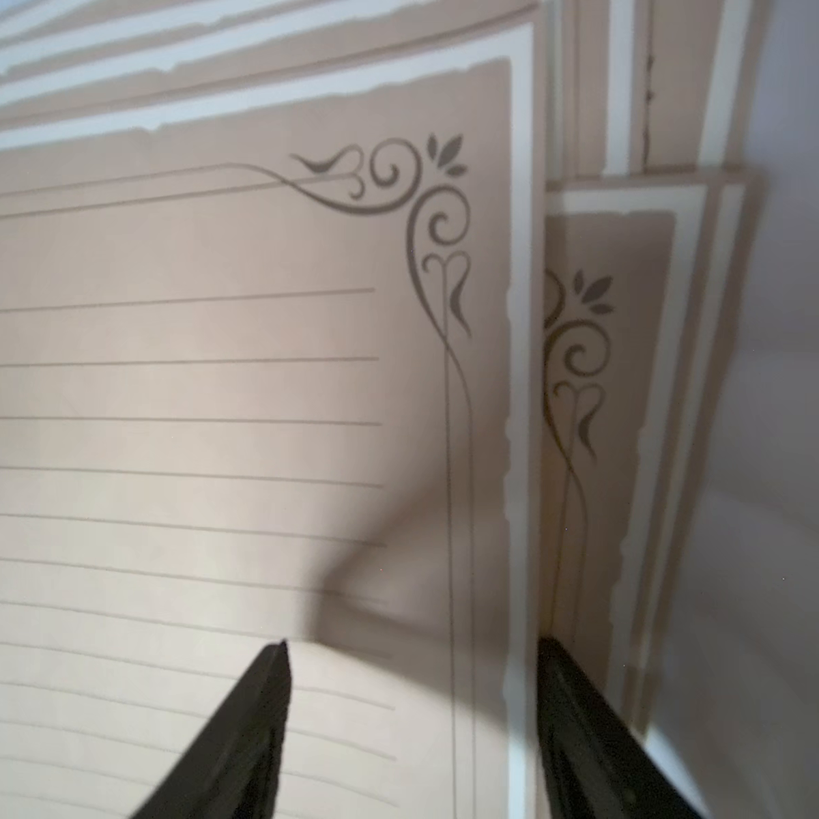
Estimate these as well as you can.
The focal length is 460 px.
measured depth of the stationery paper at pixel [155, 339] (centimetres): 9.4
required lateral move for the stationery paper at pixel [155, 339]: left
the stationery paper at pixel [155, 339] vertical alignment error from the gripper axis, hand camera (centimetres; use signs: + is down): -5.7
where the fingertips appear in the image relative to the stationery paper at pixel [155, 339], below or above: below
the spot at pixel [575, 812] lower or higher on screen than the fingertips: lower
